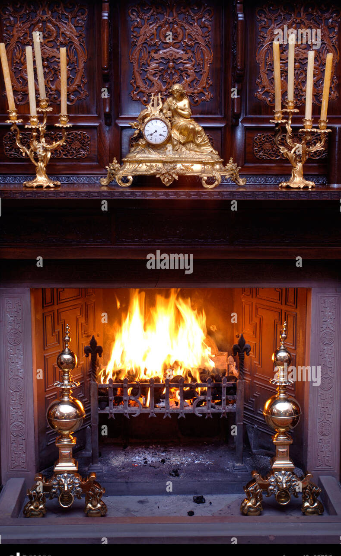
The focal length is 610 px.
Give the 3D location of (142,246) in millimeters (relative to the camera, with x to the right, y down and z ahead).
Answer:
(-131, -148, 2884)

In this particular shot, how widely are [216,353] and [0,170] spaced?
5.29ft

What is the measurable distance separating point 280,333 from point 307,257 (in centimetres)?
64

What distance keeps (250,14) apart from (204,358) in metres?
1.89

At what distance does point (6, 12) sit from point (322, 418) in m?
2.58

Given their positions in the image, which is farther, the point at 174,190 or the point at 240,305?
the point at 240,305

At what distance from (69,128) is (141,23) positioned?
24.9 inches

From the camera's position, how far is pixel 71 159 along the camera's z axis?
311 centimetres

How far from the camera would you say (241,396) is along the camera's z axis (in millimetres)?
3250

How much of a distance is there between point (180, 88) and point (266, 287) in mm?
1053

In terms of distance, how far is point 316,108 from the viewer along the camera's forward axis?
3.10 meters

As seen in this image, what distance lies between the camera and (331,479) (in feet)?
10.3

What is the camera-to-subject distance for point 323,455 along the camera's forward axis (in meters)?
3.15

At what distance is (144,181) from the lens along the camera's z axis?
2929 millimetres

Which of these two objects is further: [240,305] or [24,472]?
[240,305]

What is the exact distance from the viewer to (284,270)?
9.93 feet

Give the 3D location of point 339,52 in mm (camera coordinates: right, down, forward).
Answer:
(851, -1132, 3075)

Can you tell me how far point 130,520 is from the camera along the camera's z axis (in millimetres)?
2828

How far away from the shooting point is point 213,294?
3699 mm

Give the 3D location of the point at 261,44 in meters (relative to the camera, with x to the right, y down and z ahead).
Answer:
(0.45, -1.17, 3.06)
